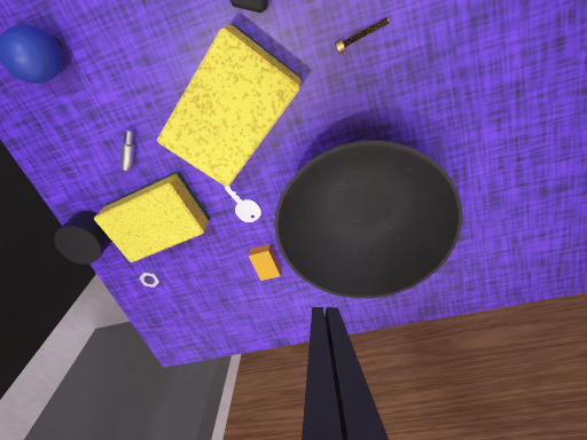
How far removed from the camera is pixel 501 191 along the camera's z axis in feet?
1.224

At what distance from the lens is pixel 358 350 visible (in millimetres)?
728

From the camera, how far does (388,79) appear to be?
32.8 centimetres

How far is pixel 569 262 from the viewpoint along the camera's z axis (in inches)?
16.10

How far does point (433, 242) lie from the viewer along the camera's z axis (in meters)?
0.362

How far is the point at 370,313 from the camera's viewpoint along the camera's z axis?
1.514ft

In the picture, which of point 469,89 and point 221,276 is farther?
point 221,276

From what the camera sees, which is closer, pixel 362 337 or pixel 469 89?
pixel 469 89

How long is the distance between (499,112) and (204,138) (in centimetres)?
24.6

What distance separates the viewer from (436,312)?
0.454 meters

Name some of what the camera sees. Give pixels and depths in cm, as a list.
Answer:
- bolt (360,34): 30.6 cm
- sponge (229,105): 31.2 cm
- plug (127,149): 36.2 cm
- ball (30,54): 29.7 cm
- bowl (368,219): 39.3 cm
- key (245,206): 39.5 cm

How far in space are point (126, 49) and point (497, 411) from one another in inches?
24.84

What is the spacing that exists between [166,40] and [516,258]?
38.7 cm

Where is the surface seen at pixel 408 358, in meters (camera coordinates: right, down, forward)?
(0.195, 0.234, 0.681)

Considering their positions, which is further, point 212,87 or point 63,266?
point 63,266

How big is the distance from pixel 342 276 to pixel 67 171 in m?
0.286

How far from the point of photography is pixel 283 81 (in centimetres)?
30.0

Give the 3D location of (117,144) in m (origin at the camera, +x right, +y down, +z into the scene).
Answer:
(-0.163, -0.070, 0.373)
